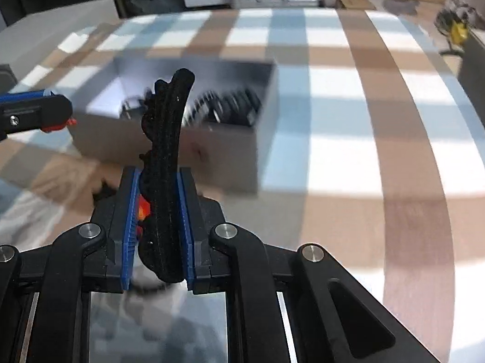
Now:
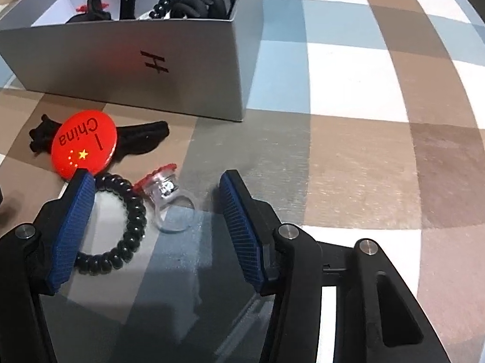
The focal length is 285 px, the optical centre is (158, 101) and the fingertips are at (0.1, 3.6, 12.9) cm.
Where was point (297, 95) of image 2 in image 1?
[299, 175]
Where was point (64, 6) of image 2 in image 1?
[118, 90]
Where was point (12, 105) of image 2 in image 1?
[69, 167]
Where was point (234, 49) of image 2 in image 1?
[255, 147]
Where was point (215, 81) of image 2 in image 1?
[239, 169]
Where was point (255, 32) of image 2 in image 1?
[272, 126]
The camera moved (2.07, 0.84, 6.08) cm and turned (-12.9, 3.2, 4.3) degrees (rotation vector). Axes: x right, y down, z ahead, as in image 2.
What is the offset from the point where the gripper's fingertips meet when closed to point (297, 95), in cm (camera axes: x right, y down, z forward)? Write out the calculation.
Same point in image 1: (299, 175)
Lens distortion: too large to triangulate
Depth by eye ≈ 15.2 cm
Right of the camera ≈ 8.1 cm
Down from the camera ≈ -0.4 cm
From the fingertips = (right, down, depth) − fingertips = (8.1, -0.4, 15.2) − (0.1, 3.6, 12.9) = (8.0, -4.0, 2.3) cm
Is that point where the fingertips would close? no
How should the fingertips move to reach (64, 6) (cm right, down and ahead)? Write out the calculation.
Same point in image 1: (118, 90)
Lens distortion: too large to triangulate
Depth by eye ≈ 25.3 cm
Right of the camera ≈ -9.0 cm
Down from the camera ≈ -9.2 cm
From the fingertips = (right, down, depth) − fingertips = (-9.0, -9.2, 25.3) − (0.1, 3.6, 12.9) = (-9.1, -12.8, 12.4) cm
Is that point where the fingertips would close? no
